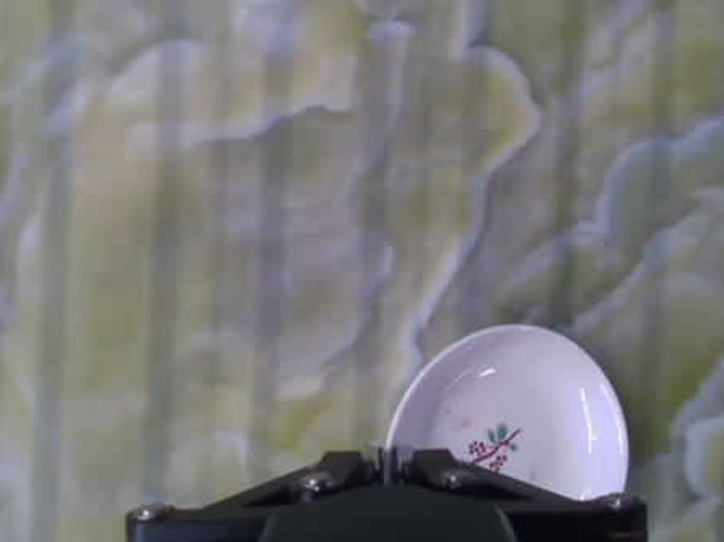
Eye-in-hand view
**What's the depth to the point at [640, 157]?**
The z-distance from the camera to the point at [640, 157] is 30.0 cm.

**What's the depth to the point at [46, 109]?**
The z-distance from the camera to the point at [46, 109] is 28.2 cm.

**What's the depth to the point at [648, 256]?**
The z-distance from the camera to the point at [648, 256] is 30.2 cm.

**What's the depth to the point at [467, 253]?**
The z-distance from the camera to the point at [467, 253] is 29.6 cm.

**What's the depth to the point at [561, 170]?**
The z-distance from the camera to the point at [561, 170] is 29.8 cm.

**What's the depth to the point at [408, 327]?**
The z-distance from the camera to the point at [408, 327] is 29.6 cm.

**What's the distance to the point at [452, 304] from the camera position?**
The point at [452, 304] lies at roughly 29.7 cm from the camera.

**how far between the point at [452, 304] and the point at [640, 157]**
The segment joining the point at [452, 304] and the point at [640, 157] has a length of 10.0 cm.

